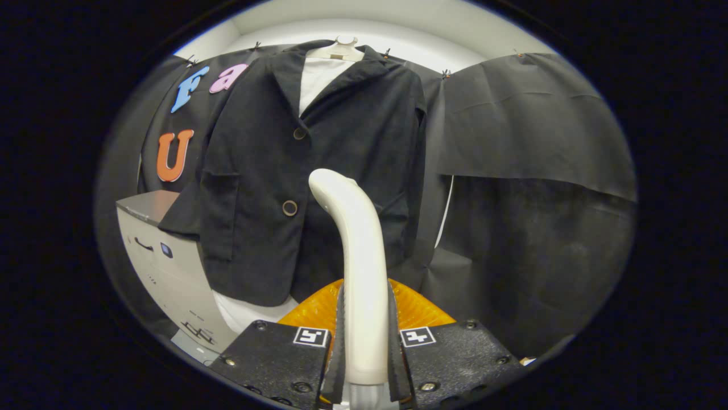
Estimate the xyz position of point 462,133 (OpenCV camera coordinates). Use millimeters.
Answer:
(416, -381, 673)

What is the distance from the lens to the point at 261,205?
0.739ft

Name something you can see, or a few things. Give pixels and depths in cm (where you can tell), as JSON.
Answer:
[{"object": "grey cabinet", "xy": [161, 255]}, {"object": "garment steamer", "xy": [355, 250]}, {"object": "white hanger", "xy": [340, 48]}, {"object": "white shirt", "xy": [318, 77], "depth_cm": 24.4}, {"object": "black jacket", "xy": [318, 165]}]

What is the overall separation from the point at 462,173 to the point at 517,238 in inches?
14.74

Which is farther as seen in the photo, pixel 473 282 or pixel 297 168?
pixel 473 282

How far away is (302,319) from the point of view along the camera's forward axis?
0.079 m

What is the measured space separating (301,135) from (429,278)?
946 mm

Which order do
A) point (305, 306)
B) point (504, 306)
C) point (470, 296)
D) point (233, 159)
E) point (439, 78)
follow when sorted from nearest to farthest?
1. point (305, 306)
2. point (233, 159)
3. point (504, 306)
4. point (470, 296)
5. point (439, 78)

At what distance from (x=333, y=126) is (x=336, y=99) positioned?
0.059m

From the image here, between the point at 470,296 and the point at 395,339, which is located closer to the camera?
the point at 395,339

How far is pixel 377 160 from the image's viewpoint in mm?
270

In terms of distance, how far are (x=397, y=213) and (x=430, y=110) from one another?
88.5cm

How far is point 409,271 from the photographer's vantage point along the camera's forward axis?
2.943ft

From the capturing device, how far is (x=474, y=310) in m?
0.584

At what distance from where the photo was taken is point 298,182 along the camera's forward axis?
0.772 ft

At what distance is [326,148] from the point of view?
0.247 metres

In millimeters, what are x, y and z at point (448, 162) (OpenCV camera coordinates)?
(362, -240, 758)

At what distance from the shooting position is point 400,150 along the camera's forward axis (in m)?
0.280
